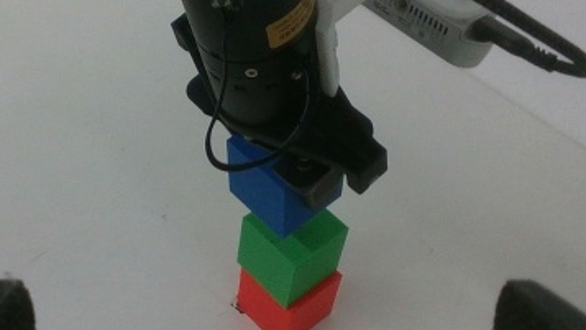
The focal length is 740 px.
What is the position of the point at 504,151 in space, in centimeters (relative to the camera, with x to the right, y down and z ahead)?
(19.3, -1.2, 70.3)

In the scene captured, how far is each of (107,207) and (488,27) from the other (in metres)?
0.359

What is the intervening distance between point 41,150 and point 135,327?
18.9 cm

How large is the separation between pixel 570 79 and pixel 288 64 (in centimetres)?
45.4

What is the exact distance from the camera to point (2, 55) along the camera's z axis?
0.692 meters

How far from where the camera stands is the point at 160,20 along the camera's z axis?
755 millimetres

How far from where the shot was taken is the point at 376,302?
22.69 inches

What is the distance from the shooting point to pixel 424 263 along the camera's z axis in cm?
60.8

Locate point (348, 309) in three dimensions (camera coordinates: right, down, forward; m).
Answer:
(0.041, 0.108, 0.568)

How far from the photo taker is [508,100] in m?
0.749

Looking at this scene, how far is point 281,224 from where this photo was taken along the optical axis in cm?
43.2

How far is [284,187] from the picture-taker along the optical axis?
0.399 meters

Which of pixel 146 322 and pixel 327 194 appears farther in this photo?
pixel 146 322

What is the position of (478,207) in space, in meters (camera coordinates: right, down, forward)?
(0.157, 0.036, 0.655)

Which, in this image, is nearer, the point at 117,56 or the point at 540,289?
the point at 540,289

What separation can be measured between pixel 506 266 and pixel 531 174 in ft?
0.360

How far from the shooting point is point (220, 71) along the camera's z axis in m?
0.320

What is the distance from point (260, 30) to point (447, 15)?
9.7 centimetres

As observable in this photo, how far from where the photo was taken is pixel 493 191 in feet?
2.198

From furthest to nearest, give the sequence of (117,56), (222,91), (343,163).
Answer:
(117,56) > (343,163) > (222,91)

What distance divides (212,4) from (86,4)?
1.723 ft

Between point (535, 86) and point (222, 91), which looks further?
point (535, 86)

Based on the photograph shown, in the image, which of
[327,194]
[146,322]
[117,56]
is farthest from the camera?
[117,56]
